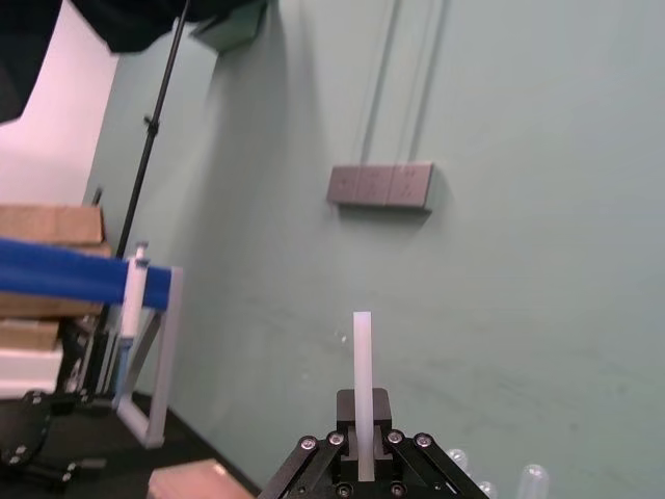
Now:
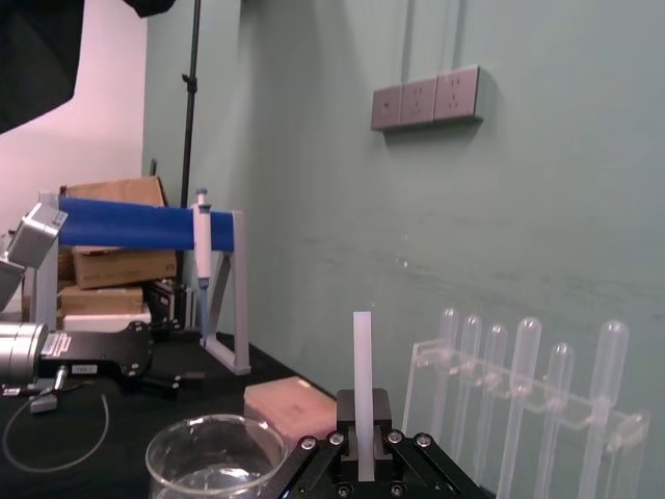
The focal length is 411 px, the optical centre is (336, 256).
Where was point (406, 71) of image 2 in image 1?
[366, 154]
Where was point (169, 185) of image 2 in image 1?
[112, 215]
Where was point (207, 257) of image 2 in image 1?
[135, 315]
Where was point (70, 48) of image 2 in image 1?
[28, 70]
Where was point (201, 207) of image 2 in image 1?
[138, 262]
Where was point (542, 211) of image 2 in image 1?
[479, 308]
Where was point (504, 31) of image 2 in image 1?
[457, 137]
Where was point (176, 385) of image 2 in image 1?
[67, 476]
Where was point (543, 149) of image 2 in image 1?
[484, 249]
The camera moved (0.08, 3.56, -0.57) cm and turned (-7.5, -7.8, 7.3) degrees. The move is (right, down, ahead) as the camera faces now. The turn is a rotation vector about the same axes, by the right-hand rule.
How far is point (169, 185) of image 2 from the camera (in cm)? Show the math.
Match in image 1: (112, 215)
Lens distortion: small
With the camera's turn undone = (112, 215) rotated by (7.5, 7.8, -7.3) degrees = (170, 188)
Disparity in y = 188 - 185 = 3 px, too small to triangulate
Depth by eye: about 221.0 cm
